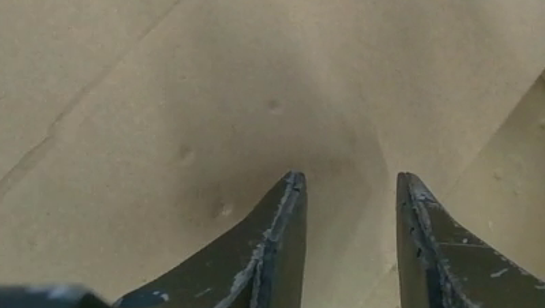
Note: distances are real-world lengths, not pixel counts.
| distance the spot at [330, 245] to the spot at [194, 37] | 0.06 m |
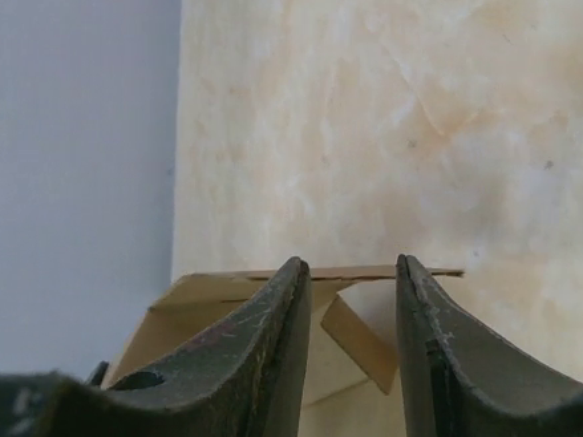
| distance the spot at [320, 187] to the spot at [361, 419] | 0.14 m |
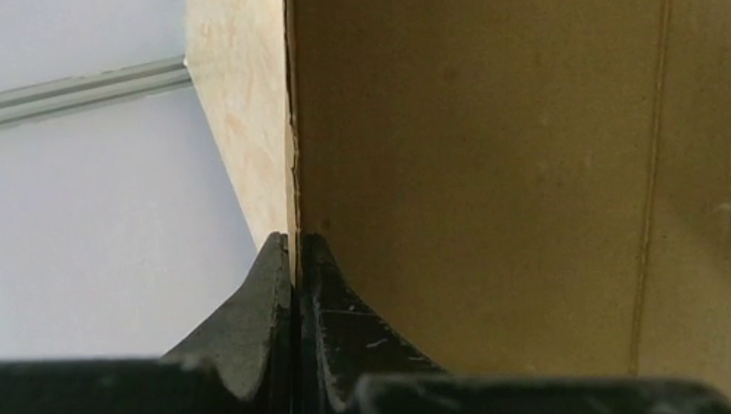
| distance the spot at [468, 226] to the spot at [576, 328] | 0.05 m |
